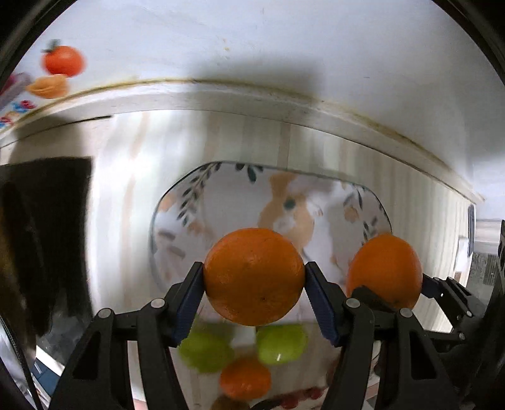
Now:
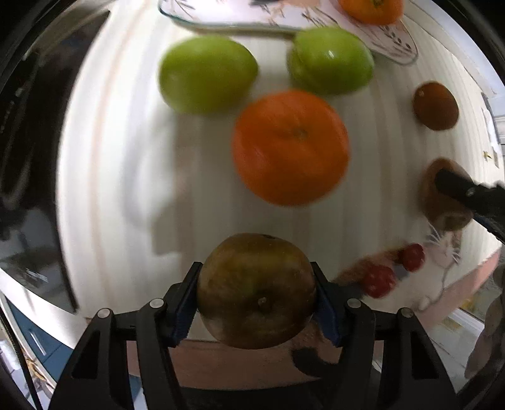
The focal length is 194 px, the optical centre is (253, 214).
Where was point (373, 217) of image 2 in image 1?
[292, 377]
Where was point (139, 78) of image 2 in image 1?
hidden
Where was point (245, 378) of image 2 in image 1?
out of view
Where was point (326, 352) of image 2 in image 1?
out of view
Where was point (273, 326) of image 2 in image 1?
out of view
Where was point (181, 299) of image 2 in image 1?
on the gripper
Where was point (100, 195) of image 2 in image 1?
hidden
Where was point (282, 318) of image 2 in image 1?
out of view
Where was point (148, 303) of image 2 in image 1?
on the gripper
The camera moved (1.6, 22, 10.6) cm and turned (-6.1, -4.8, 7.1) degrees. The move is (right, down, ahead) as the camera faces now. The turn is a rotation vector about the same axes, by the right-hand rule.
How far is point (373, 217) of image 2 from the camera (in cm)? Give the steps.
Match in image 1: (292, 377)
Lens distortion: too large to triangulate
Depth ≈ 13.1 cm
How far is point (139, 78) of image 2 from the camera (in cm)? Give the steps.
Match in image 1: hidden, so can't triangulate
Depth ≈ 10.6 cm
